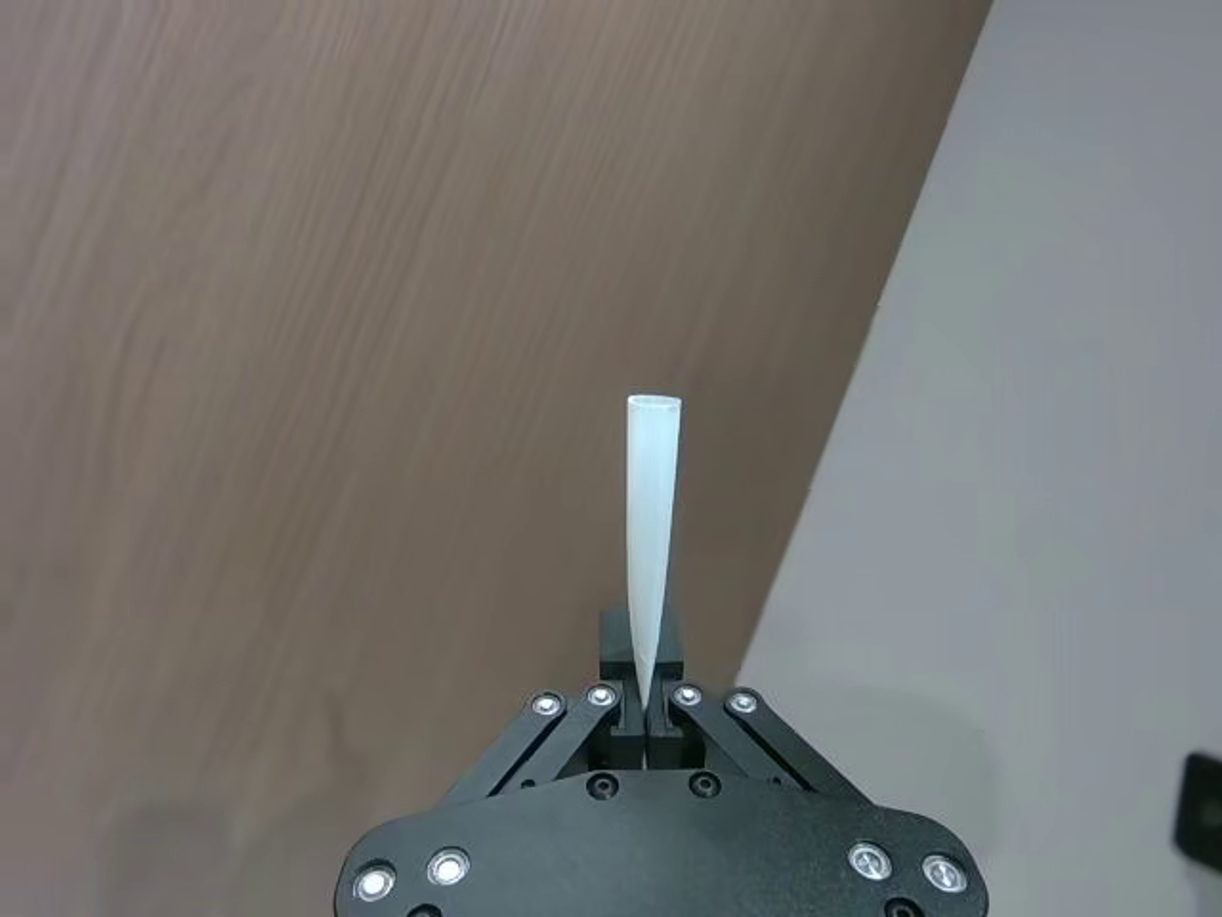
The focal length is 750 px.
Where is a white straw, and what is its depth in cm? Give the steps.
Pixel: (642, 549)
Edges: (638, 682), (655, 396)
Size in the image = √((655 − 638)² + (682 − 396)²) = 287 px
Actual size ≈ 6.1 cm
Depth = focal length × actual size / size in the image = 750 × 6.1 / 287 = 15.9 cm
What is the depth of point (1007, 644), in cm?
65.9
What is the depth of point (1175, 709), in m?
0.577
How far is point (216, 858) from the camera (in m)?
0.383
